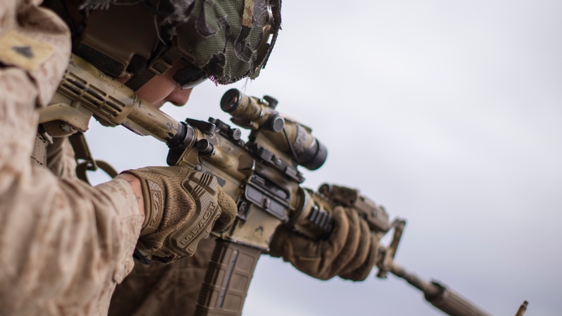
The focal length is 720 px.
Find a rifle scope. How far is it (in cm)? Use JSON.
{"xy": [274, 127], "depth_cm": 115.5}
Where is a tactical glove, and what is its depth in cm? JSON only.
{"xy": [179, 210], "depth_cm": 84.2}
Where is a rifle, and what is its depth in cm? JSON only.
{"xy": [246, 184], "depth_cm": 115.1}
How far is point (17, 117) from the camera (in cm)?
61.1
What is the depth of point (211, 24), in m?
0.796
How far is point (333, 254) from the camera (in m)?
1.306
